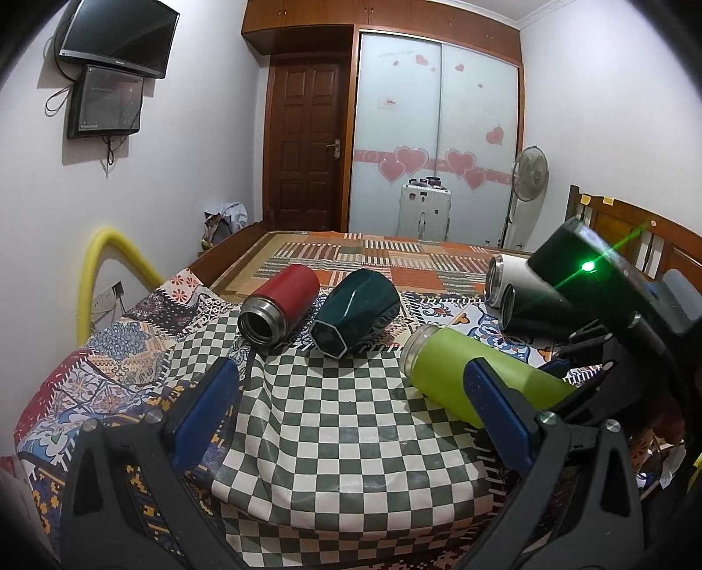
[request] depth from camera for the red cup at (281,311)
In cm, please. No need to be exact. Digits only.
[reply] 26
[request] Can you estimate how far the checked cloth at (342,416) is from the dark teal cup at (355,311), in cm? No need to be exact. Digits only.
[reply] 10
[request] what is distance of pixel (419,62) to the camera
In cm, please. No need to be exact. Digits only.
[reply] 163
[request] Which object, the checked cloth at (342,416) or pixel (324,376), has more distance to the camera?
[reply] pixel (324,376)
[request] For this image, determine the depth of the dark teal cup at (355,311). In cm, please. No need to be exact. Digits only.
[reply] 25
[request] Which is further off, pixel (126,277) or pixel (481,209)?
[reply] pixel (481,209)
[request] Can you tell if pixel (551,163) is more than 300 cm away from the camera?
[reply] No.
